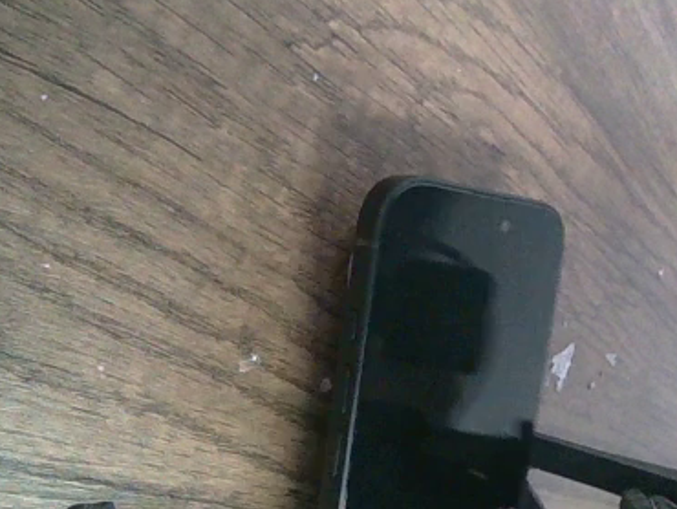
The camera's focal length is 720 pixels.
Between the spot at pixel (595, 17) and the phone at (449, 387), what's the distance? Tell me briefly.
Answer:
Just about 14.8cm.
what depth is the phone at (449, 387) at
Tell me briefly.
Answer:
Around 17.7cm.
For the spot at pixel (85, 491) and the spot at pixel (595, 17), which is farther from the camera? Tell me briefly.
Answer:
It would be the spot at pixel (595, 17).
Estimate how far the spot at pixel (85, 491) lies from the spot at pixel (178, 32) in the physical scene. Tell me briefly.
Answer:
Close to 8.8cm.
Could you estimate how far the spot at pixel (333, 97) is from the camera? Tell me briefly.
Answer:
16.7cm.
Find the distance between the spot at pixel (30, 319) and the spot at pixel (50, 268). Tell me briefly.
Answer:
I get 0.9cm.
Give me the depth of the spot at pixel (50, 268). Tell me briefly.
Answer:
It's roughly 12.6cm from the lens.
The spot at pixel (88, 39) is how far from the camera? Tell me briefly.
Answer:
Somewhere near 12.6cm.
